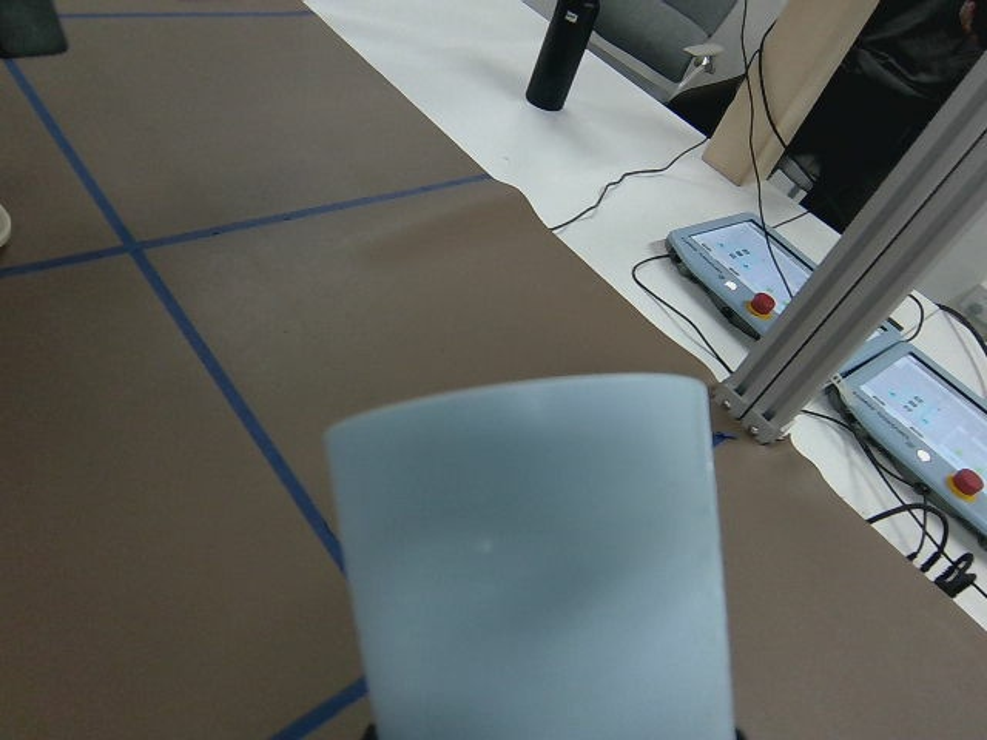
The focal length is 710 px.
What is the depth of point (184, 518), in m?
0.440
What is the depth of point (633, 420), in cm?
8.7
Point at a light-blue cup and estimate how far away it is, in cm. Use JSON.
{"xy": [529, 531], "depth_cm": 8.3}
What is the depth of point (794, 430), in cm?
83.6
